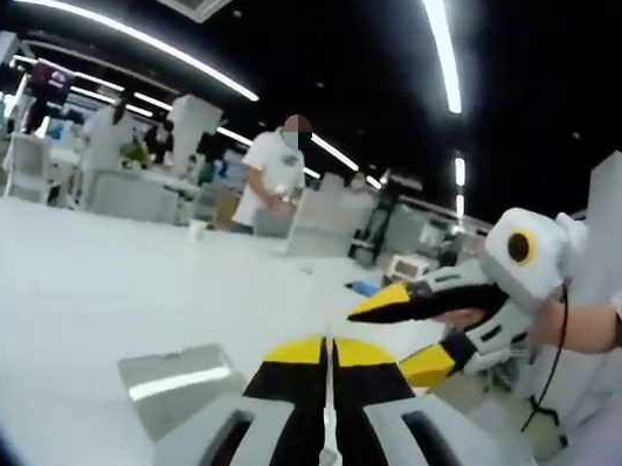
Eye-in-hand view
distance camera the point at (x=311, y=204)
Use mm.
1283 millimeters
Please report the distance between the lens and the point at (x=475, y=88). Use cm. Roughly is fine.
198 centimeters
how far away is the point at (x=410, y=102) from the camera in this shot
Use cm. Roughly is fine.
288 centimeters
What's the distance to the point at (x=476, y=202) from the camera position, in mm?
4769 millimeters
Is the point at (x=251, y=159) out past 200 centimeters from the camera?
No
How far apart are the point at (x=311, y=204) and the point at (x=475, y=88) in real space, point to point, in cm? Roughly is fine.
244 centimeters
